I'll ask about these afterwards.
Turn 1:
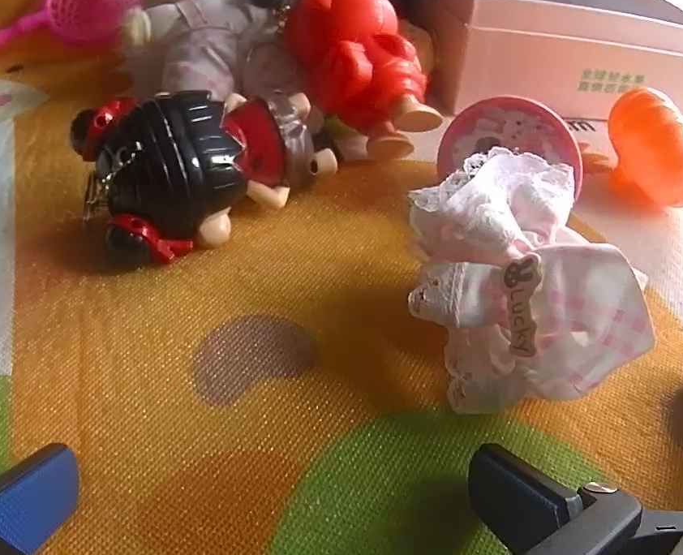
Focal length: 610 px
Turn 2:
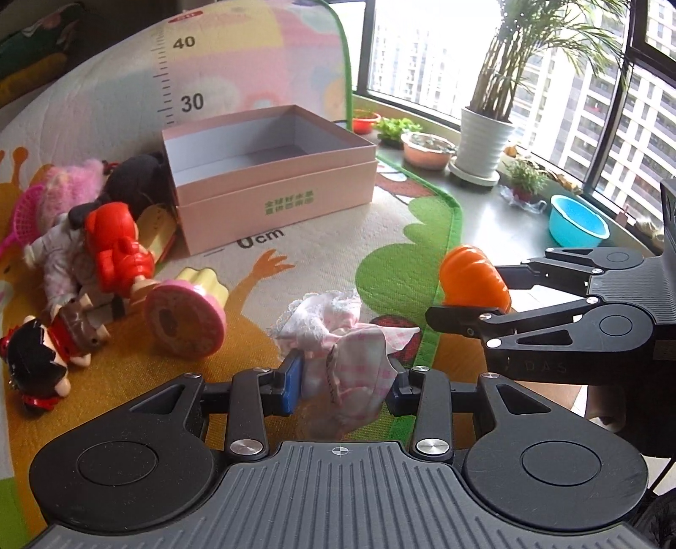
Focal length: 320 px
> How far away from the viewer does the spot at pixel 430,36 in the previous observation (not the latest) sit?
About 312 mm.
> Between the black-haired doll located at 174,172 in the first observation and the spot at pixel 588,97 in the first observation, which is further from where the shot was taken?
The spot at pixel 588,97 in the first observation, I'd say.
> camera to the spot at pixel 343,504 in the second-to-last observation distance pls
That's 146 mm.
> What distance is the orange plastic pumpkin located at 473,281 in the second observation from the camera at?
The camera is 179 mm from the orange plastic pumpkin located at 473,281 in the second observation.
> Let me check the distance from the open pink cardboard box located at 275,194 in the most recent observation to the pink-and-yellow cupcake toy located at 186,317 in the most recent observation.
Approximately 139 mm.
